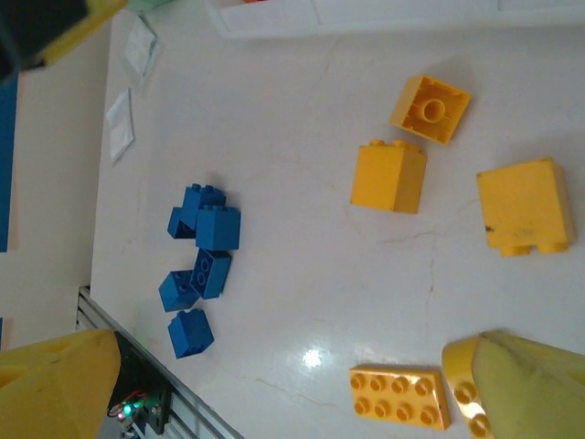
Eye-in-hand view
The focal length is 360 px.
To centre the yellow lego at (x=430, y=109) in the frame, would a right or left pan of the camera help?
right
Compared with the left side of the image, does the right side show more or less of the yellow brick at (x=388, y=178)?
more
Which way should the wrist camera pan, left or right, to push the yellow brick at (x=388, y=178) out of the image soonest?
left
